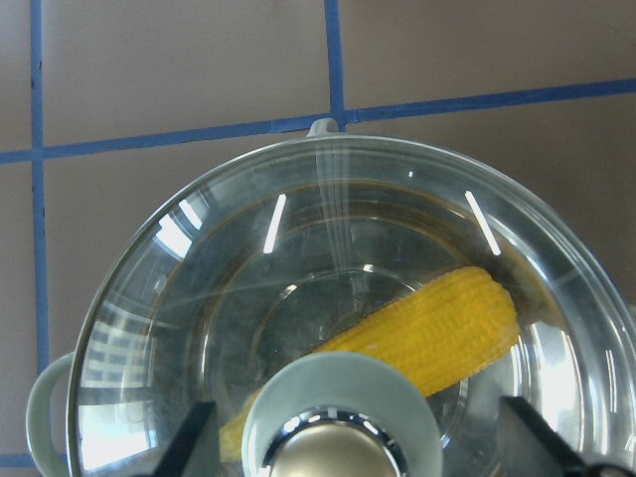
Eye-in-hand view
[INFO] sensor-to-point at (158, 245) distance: 0.211 m
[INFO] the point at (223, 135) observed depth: 0.347 m
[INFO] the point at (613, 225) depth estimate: 0.306 m
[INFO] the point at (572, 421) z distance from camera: 0.199 m
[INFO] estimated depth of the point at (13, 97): 0.374 m
